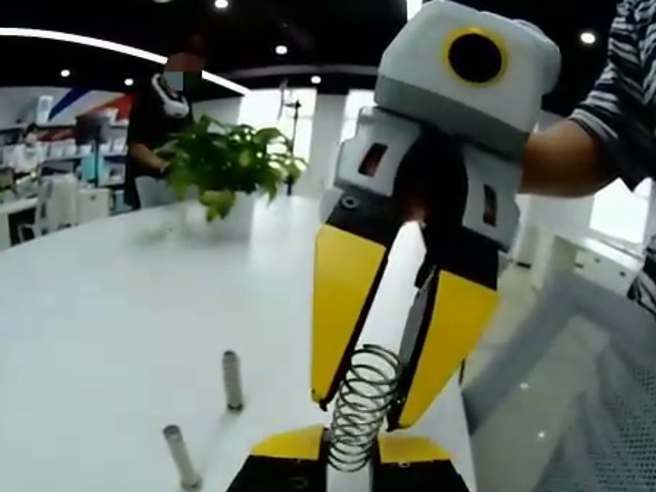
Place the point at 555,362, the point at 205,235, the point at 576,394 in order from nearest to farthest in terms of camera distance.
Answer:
the point at 576,394 < the point at 555,362 < the point at 205,235

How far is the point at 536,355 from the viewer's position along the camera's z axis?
0.741 ft

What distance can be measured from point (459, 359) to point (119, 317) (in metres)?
0.422

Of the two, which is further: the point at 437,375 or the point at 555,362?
the point at 555,362

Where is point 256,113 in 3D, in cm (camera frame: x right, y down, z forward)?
(-126.0, -232.4, 498.9)

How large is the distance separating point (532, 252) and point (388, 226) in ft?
15.210

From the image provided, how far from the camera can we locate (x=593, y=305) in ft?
0.617

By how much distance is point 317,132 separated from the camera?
496.8cm

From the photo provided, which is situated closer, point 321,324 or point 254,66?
point 321,324

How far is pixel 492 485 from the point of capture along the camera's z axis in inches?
7.39

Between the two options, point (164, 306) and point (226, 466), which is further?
point (164, 306)

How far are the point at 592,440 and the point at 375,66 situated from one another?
4.945 meters

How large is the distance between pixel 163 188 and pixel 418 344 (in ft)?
4.787

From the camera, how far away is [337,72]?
171.56 inches

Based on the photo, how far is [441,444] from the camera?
0.666 ft

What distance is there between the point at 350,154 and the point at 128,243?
77.7 centimetres

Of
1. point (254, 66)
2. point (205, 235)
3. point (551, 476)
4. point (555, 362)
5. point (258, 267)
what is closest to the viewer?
point (551, 476)

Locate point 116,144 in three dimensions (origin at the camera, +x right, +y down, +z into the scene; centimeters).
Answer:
(-336.9, -170.6, 391.4)

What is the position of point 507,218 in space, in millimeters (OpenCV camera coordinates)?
(78, -14, 120)

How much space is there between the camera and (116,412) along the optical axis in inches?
7.68

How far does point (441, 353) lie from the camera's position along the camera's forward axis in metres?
0.100

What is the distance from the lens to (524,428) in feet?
0.687

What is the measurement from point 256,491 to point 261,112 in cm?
560.6
